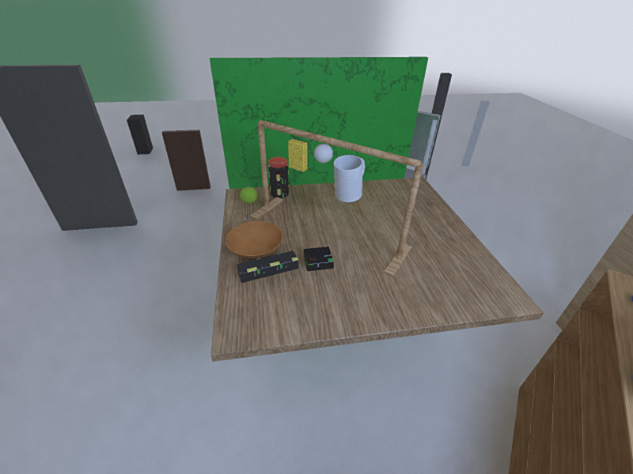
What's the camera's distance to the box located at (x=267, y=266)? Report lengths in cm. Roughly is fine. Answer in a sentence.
The camera is 99 cm from the box located at (x=267, y=266).

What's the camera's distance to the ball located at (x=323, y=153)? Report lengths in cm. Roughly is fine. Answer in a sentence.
The camera is 99 cm from the ball located at (x=323, y=153).

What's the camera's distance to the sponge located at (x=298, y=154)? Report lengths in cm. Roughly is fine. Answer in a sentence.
The camera is 104 cm from the sponge located at (x=298, y=154).

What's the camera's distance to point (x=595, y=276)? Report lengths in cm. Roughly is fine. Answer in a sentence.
The camera is 162 cm from point (x=595, y=276).

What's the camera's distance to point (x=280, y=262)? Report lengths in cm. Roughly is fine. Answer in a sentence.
The camera is 100 cm from point (x=280, y=262).

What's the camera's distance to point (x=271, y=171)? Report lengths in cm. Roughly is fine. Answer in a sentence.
The camera is 129 cm from point (x=271, y=171).

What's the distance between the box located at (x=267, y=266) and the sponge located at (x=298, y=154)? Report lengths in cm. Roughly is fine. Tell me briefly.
About 36 cm, straight-line.

